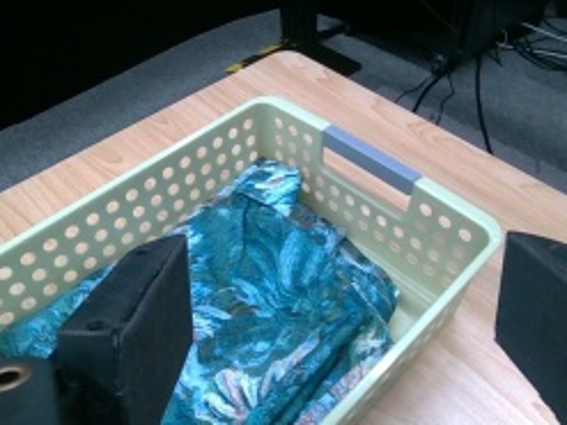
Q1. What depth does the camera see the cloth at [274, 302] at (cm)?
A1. approx. 32.8 cm

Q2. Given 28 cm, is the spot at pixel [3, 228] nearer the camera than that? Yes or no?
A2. no

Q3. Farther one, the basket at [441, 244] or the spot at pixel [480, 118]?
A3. the spot at pixel [480, 118]

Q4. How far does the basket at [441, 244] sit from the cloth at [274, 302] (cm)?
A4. approx. 11.5 cm

